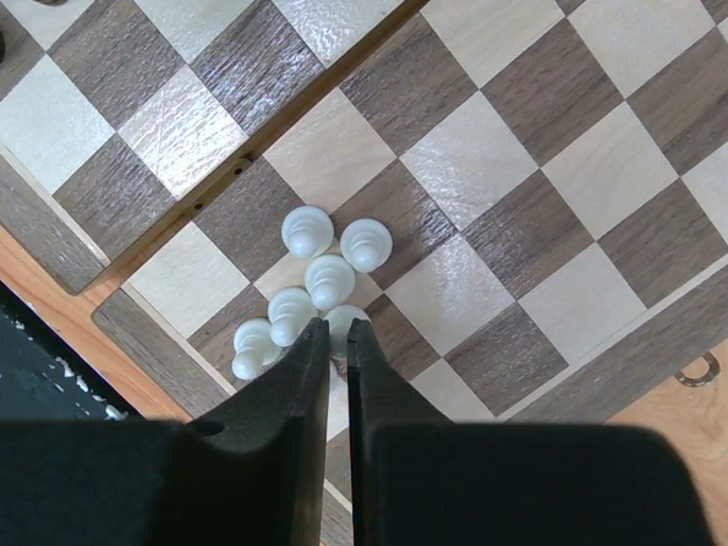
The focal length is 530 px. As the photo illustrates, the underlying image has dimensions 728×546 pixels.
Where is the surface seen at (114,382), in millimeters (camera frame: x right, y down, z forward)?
(-101, 44, 212)

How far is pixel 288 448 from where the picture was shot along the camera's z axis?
2.46 inches

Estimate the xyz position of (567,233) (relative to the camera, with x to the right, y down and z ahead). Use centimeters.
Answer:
(6.3, -1.2, 16.3)

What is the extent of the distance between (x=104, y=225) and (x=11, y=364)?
90 millimetres

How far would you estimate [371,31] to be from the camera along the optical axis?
0.488ft

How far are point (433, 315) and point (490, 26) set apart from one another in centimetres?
8.8

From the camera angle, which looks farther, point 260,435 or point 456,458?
point 260,435

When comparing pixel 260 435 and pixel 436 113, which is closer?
pixel 260 435

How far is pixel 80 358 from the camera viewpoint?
210 millimetres

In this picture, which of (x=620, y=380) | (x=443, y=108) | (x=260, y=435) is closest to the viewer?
(x=260, y=435)

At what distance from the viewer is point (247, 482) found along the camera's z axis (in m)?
0.047

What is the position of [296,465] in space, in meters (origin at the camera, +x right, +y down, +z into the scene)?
(-0.009, 0.024, 0.067)

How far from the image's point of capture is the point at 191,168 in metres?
0.161

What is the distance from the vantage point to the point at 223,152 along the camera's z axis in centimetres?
16.0

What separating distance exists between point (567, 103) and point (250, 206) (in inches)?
3.92

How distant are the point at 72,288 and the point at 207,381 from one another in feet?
0.177

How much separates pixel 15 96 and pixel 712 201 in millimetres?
215

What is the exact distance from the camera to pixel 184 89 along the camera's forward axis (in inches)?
6.10

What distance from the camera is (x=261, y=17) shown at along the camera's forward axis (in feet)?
0.488

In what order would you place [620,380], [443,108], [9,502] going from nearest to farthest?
[9,502] → [443,108] → [620,380]

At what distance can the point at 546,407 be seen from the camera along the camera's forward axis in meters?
0.180

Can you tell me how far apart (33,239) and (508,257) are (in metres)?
0.153

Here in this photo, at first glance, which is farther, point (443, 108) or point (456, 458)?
point (443, 108)
